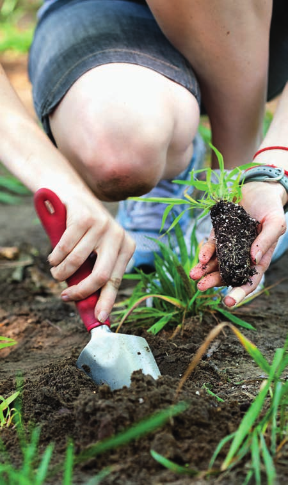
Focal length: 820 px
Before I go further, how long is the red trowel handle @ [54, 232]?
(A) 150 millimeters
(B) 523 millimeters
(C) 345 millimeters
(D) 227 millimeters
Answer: (A)
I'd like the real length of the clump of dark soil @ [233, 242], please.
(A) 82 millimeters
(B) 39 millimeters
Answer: (A)
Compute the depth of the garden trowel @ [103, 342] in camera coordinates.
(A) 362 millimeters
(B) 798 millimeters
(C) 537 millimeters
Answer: (B)
